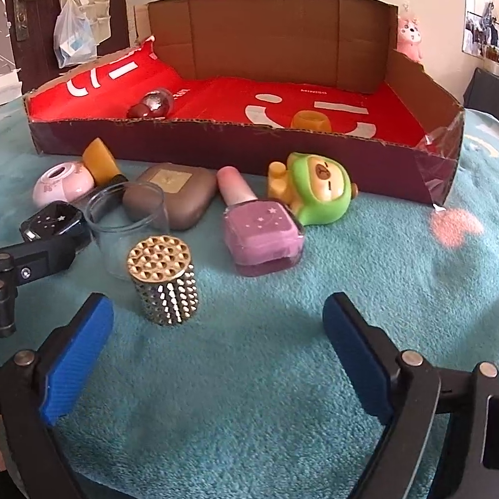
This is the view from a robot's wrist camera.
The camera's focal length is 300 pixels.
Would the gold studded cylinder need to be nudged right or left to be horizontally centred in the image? right
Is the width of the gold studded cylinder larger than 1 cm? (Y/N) Y
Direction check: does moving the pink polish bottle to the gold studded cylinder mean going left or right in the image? left
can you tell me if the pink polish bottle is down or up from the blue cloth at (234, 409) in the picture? up
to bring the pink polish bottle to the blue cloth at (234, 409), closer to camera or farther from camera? closer
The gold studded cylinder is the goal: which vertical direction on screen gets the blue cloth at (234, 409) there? up
